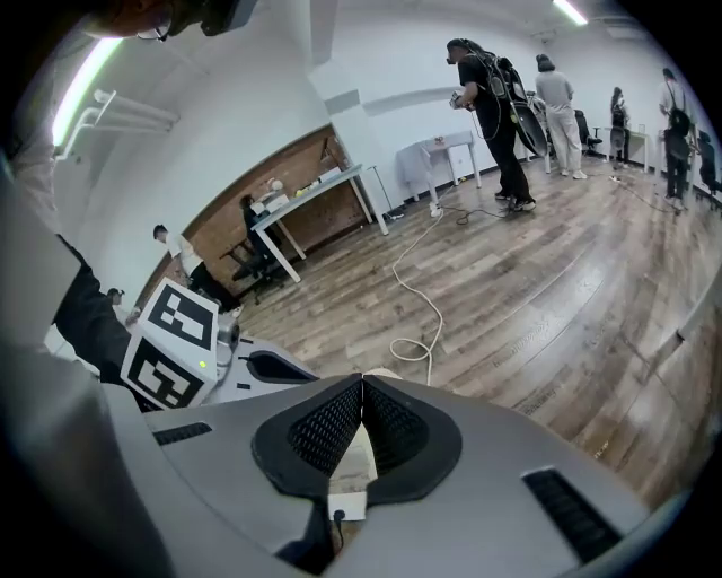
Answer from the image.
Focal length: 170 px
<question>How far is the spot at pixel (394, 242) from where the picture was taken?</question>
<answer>In this image, the depth of the spot at pixel (394, 242) is roughly 1549 mm.</answer>
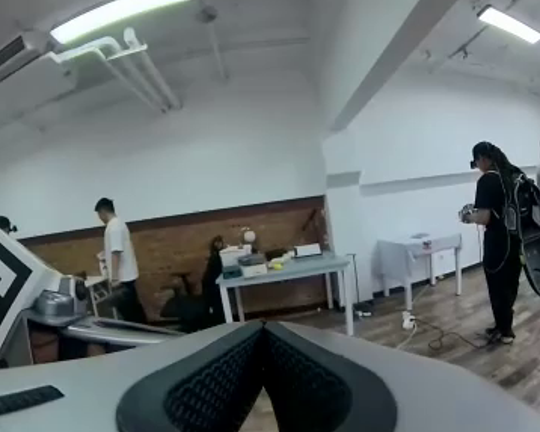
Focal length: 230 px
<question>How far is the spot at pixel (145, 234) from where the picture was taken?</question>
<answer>In this image, the depth of the spot at pixel (145, 234) is roughly 2461 mm.</answer>
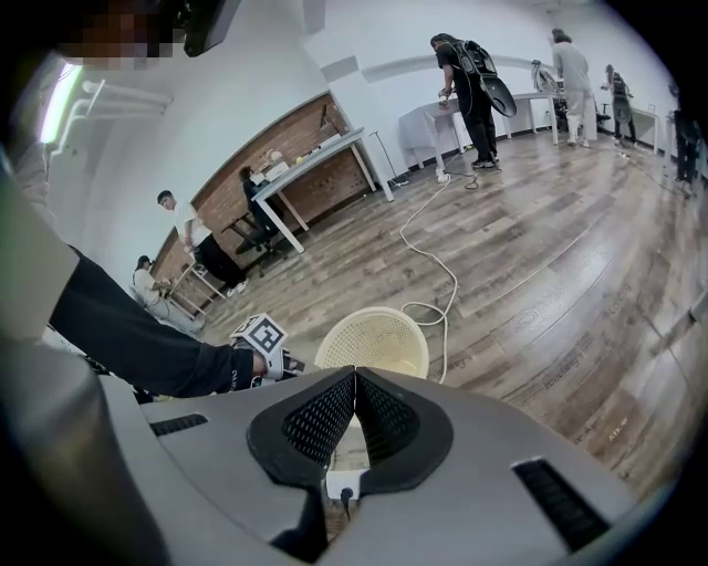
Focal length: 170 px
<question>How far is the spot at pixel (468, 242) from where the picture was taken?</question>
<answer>In this image, the depth of the spot at pixel (468, 242) is roughly 750 mm.</answer>
